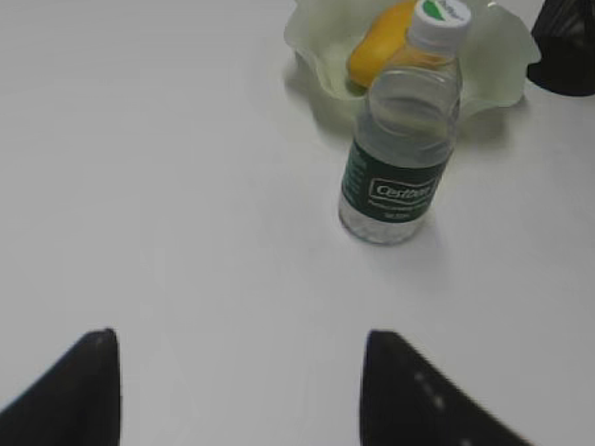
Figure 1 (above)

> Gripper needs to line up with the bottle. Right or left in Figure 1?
Right
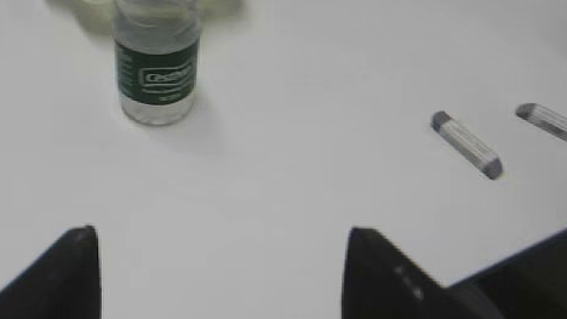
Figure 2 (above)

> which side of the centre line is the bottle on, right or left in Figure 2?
Left
